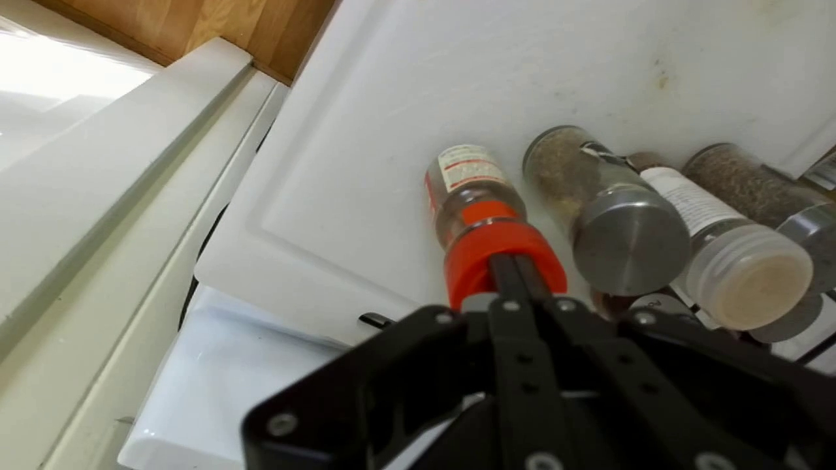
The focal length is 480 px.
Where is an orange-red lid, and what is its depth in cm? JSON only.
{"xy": [466, 258], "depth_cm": 16.9}
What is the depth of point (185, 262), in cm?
48.6
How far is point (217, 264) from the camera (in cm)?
28.6
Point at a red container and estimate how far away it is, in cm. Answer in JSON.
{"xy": [469, 179], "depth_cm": 21.4}
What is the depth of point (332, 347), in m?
0.349
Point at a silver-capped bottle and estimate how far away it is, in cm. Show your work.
Pixel: (630, 241)
Edge pixels: (567, 231), (648, 183)
Size in pixels = √((648 − 567)² + (231 − 183)²) = 94 px
Real size ≈ 3.9 cm
Depth = focal length × real size / size in pixels = 480 × 3.9 / 94 = 19.9 cm
